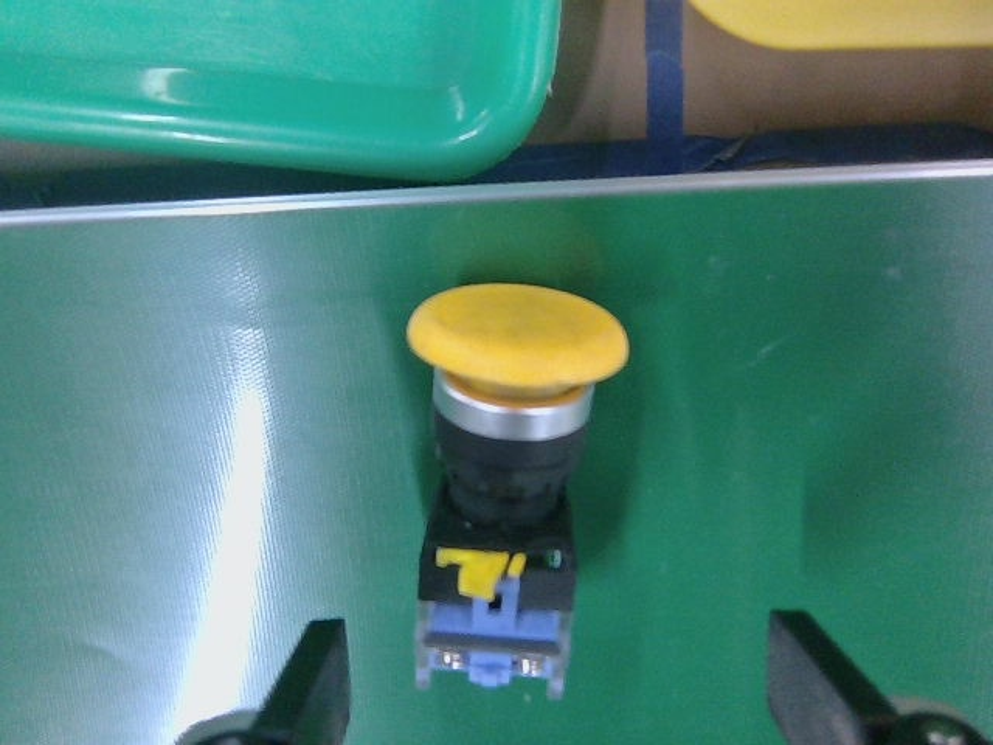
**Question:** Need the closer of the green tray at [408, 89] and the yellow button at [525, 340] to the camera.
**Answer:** the yellow button

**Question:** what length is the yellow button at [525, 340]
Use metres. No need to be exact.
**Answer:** 0.04 metres

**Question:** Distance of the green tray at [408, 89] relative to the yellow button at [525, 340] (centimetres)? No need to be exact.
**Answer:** 10 centimetres

